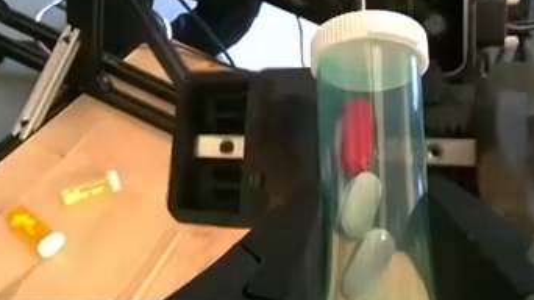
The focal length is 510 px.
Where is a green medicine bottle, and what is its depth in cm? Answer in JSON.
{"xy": [370, 42], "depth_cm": 10.5}
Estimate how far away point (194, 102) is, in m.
0.217
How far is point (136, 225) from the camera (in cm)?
59.7
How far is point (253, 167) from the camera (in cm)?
19.5
